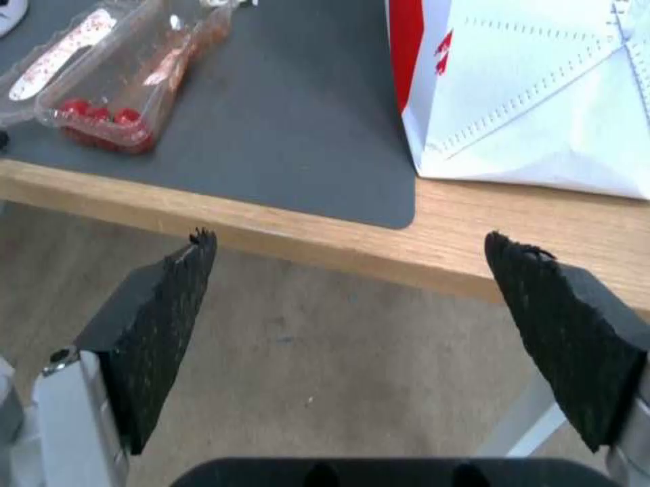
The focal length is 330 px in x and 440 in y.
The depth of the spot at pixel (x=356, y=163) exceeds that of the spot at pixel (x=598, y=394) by 0.214 m.
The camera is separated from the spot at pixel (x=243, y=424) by 0.894 m.
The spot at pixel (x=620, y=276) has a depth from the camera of 0.232 m.
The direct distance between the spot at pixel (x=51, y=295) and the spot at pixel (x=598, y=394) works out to 1.404 m.
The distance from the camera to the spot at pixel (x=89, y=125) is 0.269 m.
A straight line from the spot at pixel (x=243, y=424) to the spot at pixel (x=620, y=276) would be 0.868 m long.
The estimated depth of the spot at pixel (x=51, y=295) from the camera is 1.081 m.
